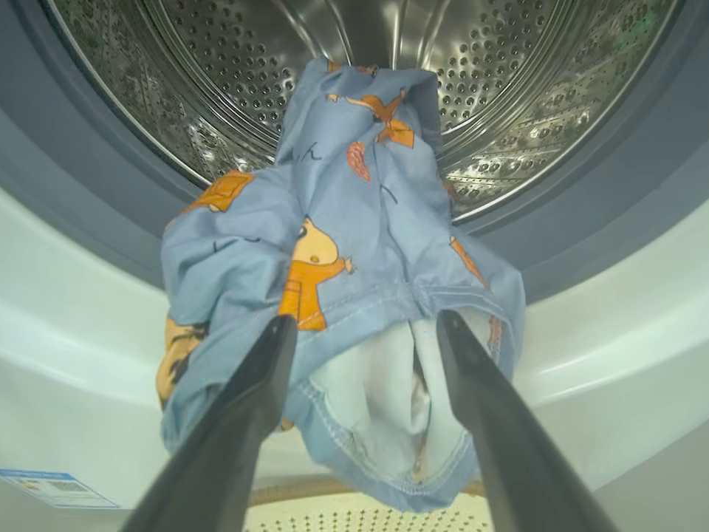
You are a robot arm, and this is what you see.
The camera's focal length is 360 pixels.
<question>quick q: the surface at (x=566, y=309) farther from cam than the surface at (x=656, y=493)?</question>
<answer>nope</answer>
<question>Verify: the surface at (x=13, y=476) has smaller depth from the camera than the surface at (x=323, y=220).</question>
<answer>nope</answer>
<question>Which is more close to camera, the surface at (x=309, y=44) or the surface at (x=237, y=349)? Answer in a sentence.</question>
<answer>Of the surface at (x=309, y=44) and the surface at (x=237, y=349), nearest the camera position is the surface at (x=237, y=349).</answer>
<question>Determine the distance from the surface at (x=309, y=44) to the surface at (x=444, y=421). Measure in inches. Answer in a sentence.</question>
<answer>The direct distance between the surface at (x=309, y=44) and the surface at (x=444, y=421) works out to 15.9 inches.</answer>
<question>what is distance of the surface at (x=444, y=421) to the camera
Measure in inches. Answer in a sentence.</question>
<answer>The range from the camera to the surface at (x=444, y=421) is 6.5 inches.</answer>
